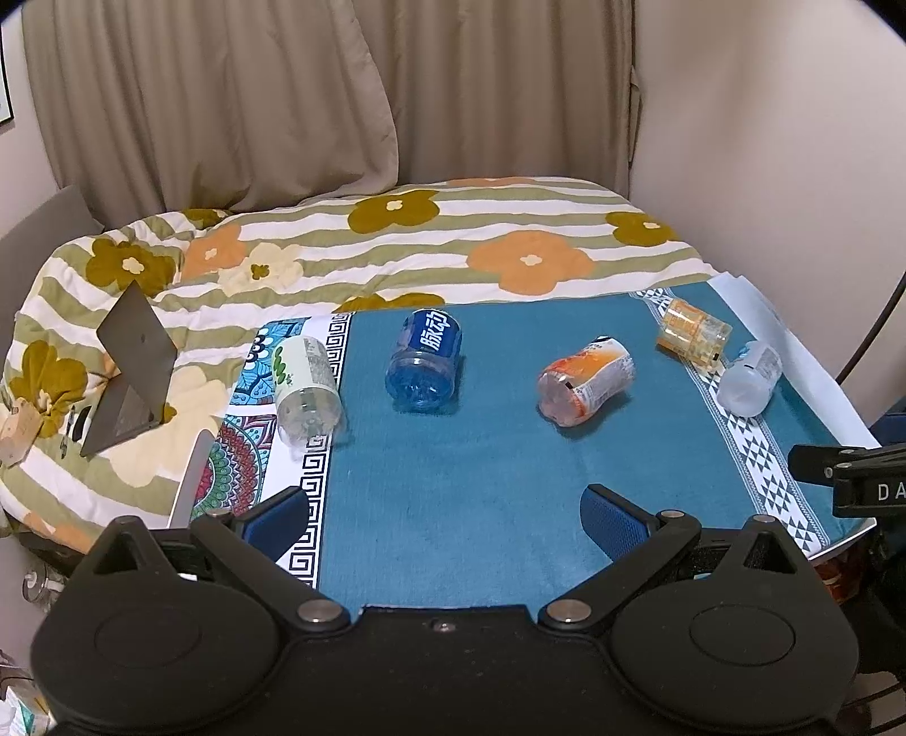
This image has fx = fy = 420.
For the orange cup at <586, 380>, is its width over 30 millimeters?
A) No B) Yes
B) Yes
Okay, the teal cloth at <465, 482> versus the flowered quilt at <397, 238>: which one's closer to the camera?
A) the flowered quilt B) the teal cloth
B) the teal cloth
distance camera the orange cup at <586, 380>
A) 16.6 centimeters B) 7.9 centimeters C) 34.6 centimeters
C) 34.6 centimeters
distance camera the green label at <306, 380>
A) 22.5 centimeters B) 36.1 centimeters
B) 36.1 centimeters
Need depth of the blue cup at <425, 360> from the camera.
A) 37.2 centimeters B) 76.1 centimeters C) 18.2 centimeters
A) 37.2 centimeters
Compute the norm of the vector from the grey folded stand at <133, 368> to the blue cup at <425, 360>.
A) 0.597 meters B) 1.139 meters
A) 0.597 meters
